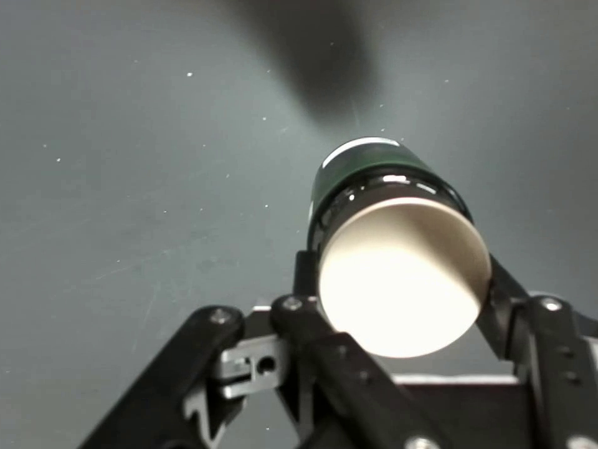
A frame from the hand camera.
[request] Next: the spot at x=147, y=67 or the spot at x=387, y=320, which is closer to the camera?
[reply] the spot at x=387, y=320
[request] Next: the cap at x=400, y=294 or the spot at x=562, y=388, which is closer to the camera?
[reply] the spot at x=562, y=388
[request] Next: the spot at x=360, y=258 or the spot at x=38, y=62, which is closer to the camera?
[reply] the spot at x=360, y=258
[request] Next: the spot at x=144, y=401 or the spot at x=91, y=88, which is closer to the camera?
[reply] the spot at x=144, y=401
